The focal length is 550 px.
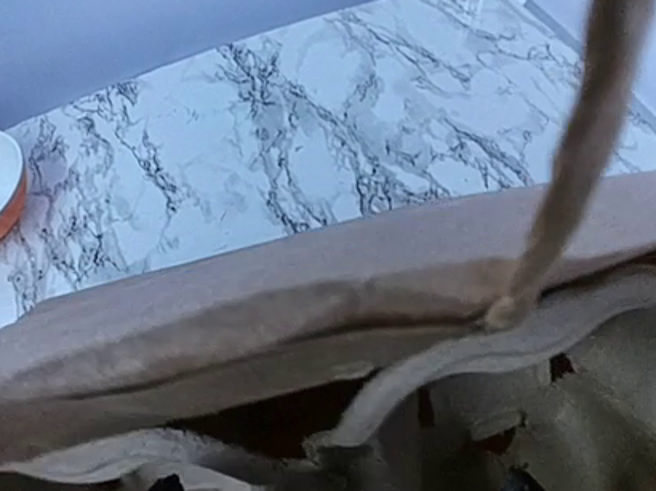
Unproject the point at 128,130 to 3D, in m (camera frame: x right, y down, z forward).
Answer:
(-0.189, -0.108, 0.493)

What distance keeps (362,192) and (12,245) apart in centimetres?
30.6

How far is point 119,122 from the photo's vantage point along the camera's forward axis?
499mm

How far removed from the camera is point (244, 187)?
0.457 metres

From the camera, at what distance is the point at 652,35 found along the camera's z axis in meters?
0.496

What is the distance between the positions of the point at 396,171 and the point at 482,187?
76 millimetres

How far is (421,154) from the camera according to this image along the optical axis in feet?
1.572

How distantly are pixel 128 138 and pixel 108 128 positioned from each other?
29mm

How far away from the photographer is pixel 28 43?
0.493 metres

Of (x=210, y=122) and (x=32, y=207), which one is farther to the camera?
(x=210, y=122)

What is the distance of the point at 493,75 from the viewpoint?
537mm

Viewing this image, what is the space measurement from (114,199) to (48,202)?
0.065m

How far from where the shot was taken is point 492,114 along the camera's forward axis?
1.669 ft

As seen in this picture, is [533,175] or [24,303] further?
[533,175]

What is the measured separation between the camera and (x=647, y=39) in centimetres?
50.4

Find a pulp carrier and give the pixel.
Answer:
(607, 376)

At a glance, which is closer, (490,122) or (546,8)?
(490,122)

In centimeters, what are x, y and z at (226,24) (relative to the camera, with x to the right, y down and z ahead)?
(-11.9, -25.6, 60.0)
